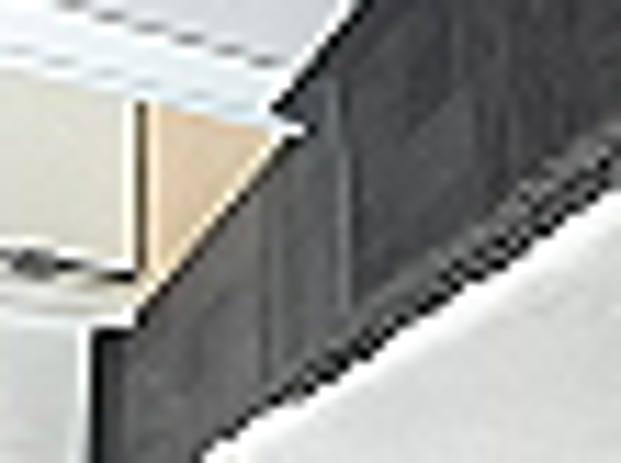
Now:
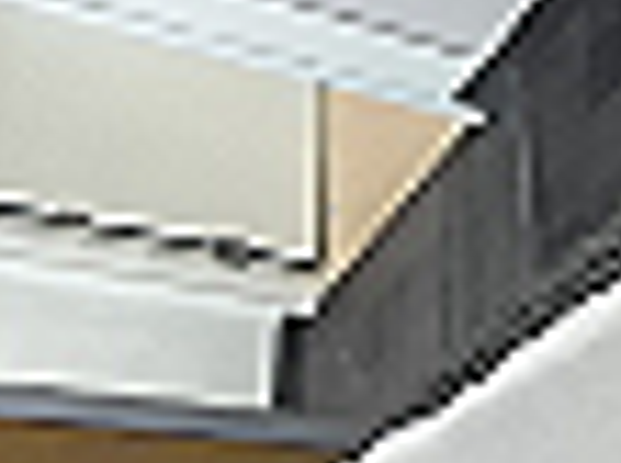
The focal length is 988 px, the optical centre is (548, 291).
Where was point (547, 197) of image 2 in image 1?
[366, 220]
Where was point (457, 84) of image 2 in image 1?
[274, 96]
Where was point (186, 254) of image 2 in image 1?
out of view
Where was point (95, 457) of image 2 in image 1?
out of view
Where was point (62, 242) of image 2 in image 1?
out of view
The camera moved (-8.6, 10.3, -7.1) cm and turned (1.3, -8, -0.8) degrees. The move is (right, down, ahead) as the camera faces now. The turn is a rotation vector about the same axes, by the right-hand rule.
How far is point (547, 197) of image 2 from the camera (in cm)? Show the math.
Same point in image 1: (366, 220)
Lens distortion: small
With the camera's turn undone = (366, 220) rotated by (-1.3, 8, 0.8) degrees = (507, 242)
Disparity in y = 242 - 197 = 45 px
Pixels from centre = 242 - 291 = -49 px
Depth = (focal length * move down - pixels from centre * move ahead) / disparity = (988 * 10.3 - (-49) * (-7.1)) / 45 = (10176.4 - 347.9) / 45 = 9828.5 / 45 = 218.4 cm
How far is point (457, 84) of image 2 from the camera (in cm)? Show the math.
Same point in image 1: (274, 96)
Lens distortion: small
With the camera's turn undone = (274, 96) rotated by (-1.3, 8, 0.8) degrees = (421, 122)
Disparity in y = 122 - 84 = 38 px
Pixels from centre = 122 - 291 = -169 px
Depth = (focal length * move down - pixels from centre * move ahead) / disparity = (988 * 10.3 - (-169) * (-7.1)) / 38 = (10176.4 - 1199.9) / 38 = 8976.5 / 38 = 236.2 cm
